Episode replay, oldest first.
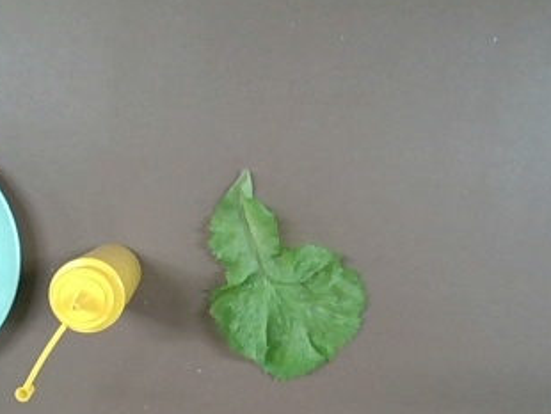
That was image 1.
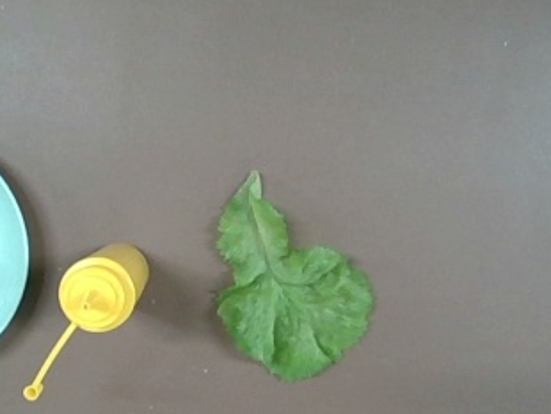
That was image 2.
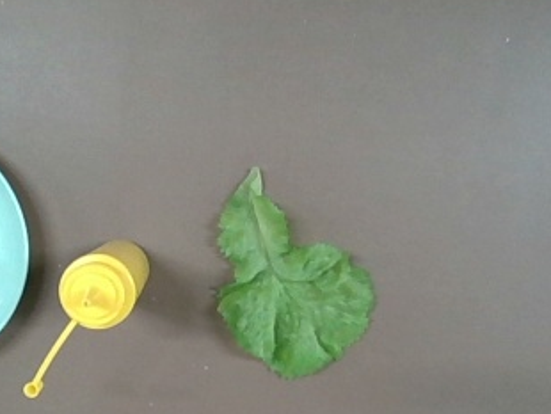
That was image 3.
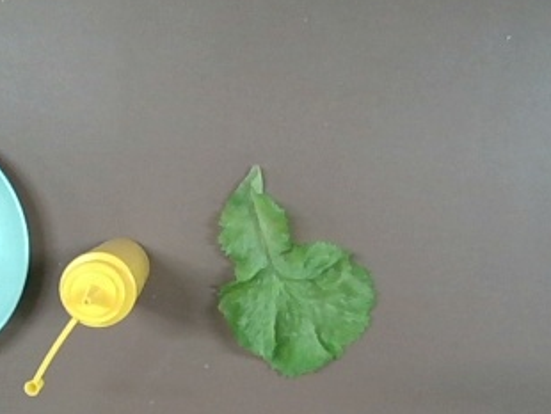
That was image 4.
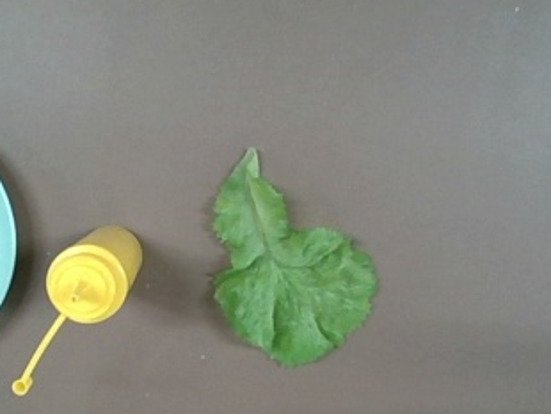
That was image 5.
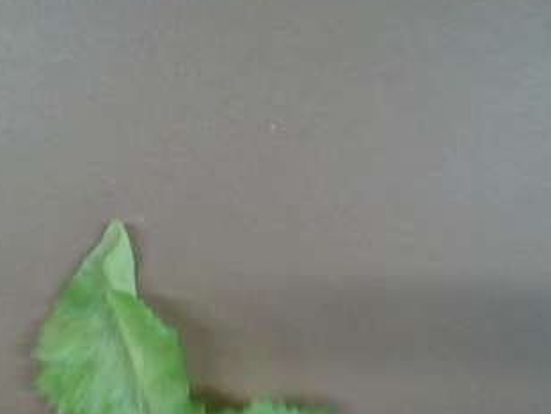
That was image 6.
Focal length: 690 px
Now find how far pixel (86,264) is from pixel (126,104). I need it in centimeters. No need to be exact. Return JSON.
{"value_cm": 6}
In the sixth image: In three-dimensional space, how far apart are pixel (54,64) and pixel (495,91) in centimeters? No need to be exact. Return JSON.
{"value_cm": 16}
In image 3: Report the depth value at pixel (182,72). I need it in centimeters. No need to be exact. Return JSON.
{"value_cm": 56}
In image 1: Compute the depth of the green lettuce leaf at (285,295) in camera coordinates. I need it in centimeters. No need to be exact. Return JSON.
{"value_cm": 56}
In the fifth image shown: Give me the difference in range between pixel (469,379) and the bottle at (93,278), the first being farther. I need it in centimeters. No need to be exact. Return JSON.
{"value_cm": 18}
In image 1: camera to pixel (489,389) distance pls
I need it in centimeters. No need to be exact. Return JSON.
{"value_cm": 58}
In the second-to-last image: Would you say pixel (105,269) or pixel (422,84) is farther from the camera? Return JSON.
{"value": "pixel (422,84)"}
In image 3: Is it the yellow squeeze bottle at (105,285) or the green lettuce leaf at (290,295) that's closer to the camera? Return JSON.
{"value": "yellow squeeze bottle"}
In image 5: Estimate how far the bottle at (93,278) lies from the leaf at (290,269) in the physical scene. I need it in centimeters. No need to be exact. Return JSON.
{"value_cm": 19}
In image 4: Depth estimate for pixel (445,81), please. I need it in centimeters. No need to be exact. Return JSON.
{"value_cm": 57}
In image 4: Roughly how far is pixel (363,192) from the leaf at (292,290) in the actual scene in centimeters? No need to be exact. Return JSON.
{"value_cm": 10}
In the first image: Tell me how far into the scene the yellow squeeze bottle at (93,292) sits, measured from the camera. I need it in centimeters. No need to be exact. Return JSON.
{"value_cm": 41}
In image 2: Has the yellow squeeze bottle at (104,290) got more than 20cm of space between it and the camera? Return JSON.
{"value": true}
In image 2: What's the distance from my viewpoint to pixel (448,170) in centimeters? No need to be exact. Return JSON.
{"value_cm": 57}
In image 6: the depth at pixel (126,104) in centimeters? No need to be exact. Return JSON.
{"value_cm": 24}
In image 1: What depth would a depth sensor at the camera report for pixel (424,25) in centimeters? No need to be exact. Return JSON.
{"value_cm": 57}
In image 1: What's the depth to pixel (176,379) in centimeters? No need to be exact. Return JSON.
{"value_cm": 57}
